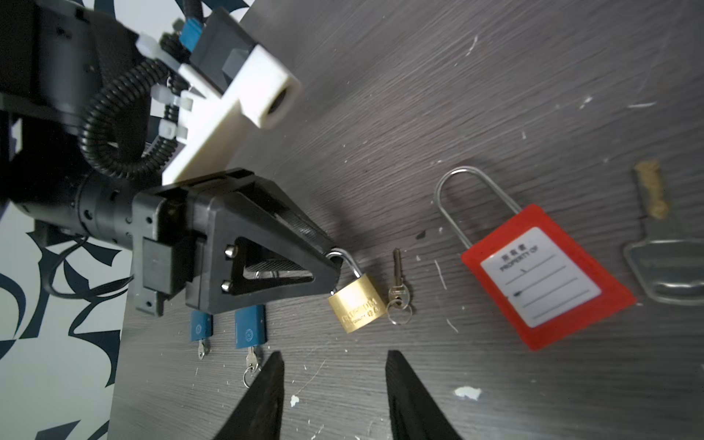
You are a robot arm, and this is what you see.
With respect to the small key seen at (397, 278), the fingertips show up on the left side of the frame.
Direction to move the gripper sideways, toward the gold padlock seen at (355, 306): right.
